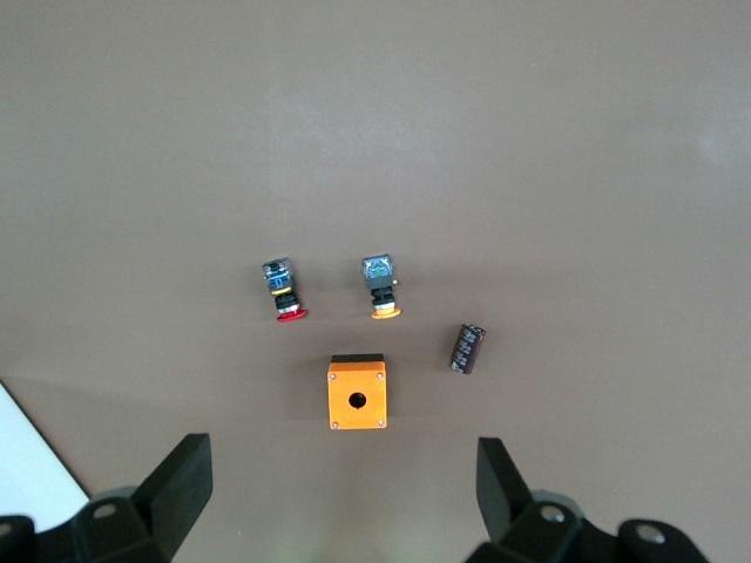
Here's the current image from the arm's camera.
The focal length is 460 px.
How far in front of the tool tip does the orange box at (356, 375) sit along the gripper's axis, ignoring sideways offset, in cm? 38.8 centimeters.
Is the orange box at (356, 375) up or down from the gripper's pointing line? Down.
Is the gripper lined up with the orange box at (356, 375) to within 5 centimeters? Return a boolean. False
